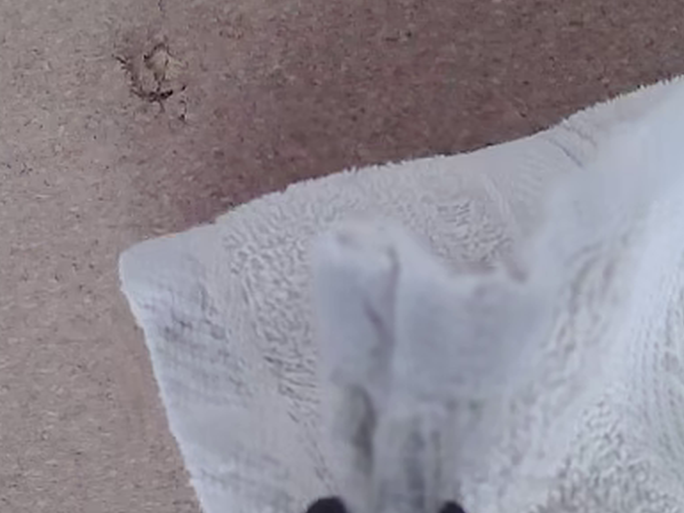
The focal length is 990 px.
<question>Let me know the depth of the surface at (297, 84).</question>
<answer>20.5 centimetres</answer>
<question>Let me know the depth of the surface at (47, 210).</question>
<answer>20.4 centimetres</answer>
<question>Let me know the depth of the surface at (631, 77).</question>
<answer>20.8 centimetres</answer>
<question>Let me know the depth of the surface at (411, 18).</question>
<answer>20.5 centimetres</answer>
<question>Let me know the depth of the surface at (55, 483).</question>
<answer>20.6 centimetres</answer>
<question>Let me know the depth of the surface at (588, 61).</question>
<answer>20.7 centimetres</answer>
